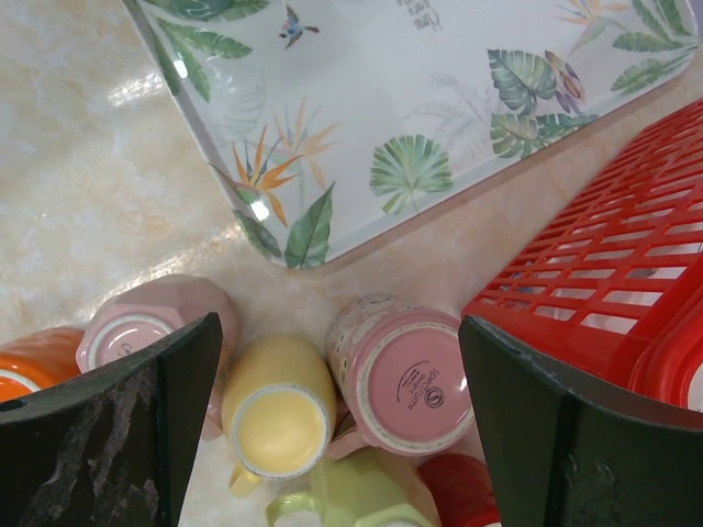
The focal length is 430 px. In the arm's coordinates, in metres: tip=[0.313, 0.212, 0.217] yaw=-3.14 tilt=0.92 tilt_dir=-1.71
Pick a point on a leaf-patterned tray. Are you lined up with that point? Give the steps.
Leaf-patterned tray: at (341, 115)
Spot straight below the gripper: (295, 299)
Error right in the picture ≈ 0.033 m
Error up in the picture ≈ 0.148 m
Picture right, in the arm's axes = (cos(yaw), sin(yaw)) = (cos(-3.14), sin(-3.14)) = (-1.000, -0.002)
Picture up, in the arm's axes = (-sin(yaw), cos(yaw)) = (0.002, -1.000)
Move = error right * picture right + error up * picture up = 0.033 * (-1.000, -0.002) + 0.148 * (0.002, -1.000) = (-0.033, -0.148) m
Goal = tip + move = (0.313, 0.212) + (-0.033, -0.148) = (0.280, 0.064) m
Distance to move = sqrt((-0.033)^2 + (-0.148)^2) = 0.152 m
Lined up (within 0.02 m)? 0.152 >= 0.02, so no
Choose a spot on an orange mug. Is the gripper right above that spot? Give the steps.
Orange mug: at (37, 361)
Spot straight below the gripper: (295, 299)
Error right in the picture ≈ -0.155 m
Error up in the picture ≈ -0.034 m
Picture right, in the arm's axes = (cos(yaw), sin(yaw)) = (cos(-3.14), sin(-3.14)) = (-1.000, -0.002)
Picture up, in the arm's axes = (-sin(yaw), cos(yaw)) = (0.002, -1.000)
Move = error right * picture right + error up * picture up = -0.155 * (-1.000, -0.002) + (-0.034) * (0.002, -1.000) = (0.155, 0.034) m
Goal = tip + move = (0.313, 0.212) + (0.155, 0.034) = (0.468, 0.246) m
Distance to move = sqrt(0.155^2 + 0.034^2) = 0.159 m
Lined up (within 0.02 m)? 0.159 >= 0.02, so no
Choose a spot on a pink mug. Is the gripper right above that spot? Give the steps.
Pink mug: at (137, 317)
Spot straight below the gripper: (295, 299)
Error right in the picture ≈ -0.090 m
Error up in the picture ≈ -0.005 m
Picture right, in the arm's axes = (cos(yaw), sin(yaw)) = (cos(-3.14), sin(-3.14)) = (-1.000, -0.002)
Picture up, in the arm's axes = (-sin(yaw), cos(yaw)) = (0.002, -1.000)
Move = error right * picture right + error up * picture up = -0.090 * (-1.000, -0.002) + (-0.005) * (0.002, -1.000) = (0.090, 0.005) m
Goal = tip + move = (0.313, 0.212) + (0.090, 0.005) = (0.403, 0.217) m
Distance to move = sqrt(0.090^2 + 0.005^2) = 0.090 m
Lined up (within 0.02 m)? 0.090 >= 0.02, so no
